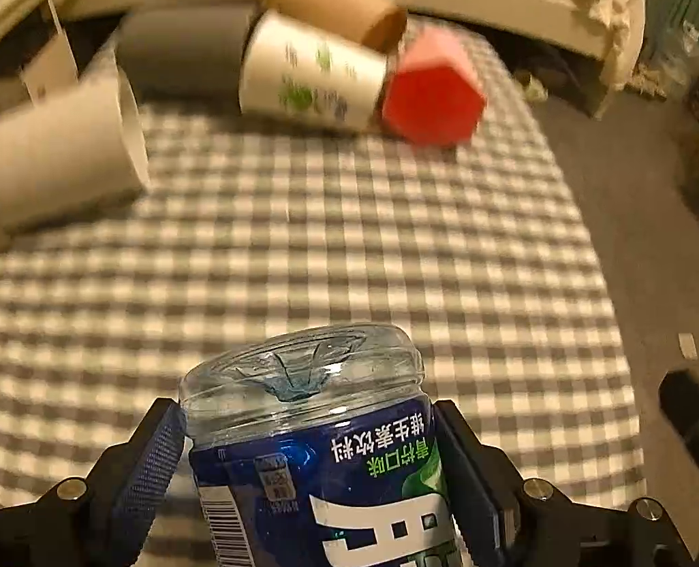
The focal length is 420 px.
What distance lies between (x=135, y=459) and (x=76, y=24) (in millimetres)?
1415

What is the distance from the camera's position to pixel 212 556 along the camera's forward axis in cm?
14.1

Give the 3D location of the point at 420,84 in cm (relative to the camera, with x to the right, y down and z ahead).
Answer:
(4.6, -12.2, 23.5)

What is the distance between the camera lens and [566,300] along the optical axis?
0.229m

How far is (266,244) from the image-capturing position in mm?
219

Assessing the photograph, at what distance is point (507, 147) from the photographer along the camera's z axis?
0.291m

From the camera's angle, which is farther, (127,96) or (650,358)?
(650,358)

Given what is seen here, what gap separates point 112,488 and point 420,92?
0.253 metres

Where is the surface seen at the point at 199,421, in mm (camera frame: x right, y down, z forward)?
(-36, 34, 94)

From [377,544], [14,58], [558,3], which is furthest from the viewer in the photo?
[558,3]

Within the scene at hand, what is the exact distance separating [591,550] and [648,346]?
1063 mm

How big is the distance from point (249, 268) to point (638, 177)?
1495 mm

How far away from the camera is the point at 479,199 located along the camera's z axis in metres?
0.258

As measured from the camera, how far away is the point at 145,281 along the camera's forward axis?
0.650 feet

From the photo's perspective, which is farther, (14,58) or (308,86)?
(14,58)

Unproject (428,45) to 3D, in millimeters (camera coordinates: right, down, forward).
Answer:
(58, -165, 254)

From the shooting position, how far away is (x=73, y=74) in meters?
0.950

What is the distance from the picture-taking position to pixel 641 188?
45.49 inches

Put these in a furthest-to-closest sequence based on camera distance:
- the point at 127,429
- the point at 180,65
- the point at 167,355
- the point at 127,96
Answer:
the point at 180,65 → the point at 127,96 → the point at 167,355 → the point at 127,429

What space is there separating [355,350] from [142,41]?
0.863 ft

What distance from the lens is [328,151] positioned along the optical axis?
260mm

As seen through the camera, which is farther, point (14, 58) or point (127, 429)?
point (14, 58)

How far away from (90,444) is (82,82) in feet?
0.992
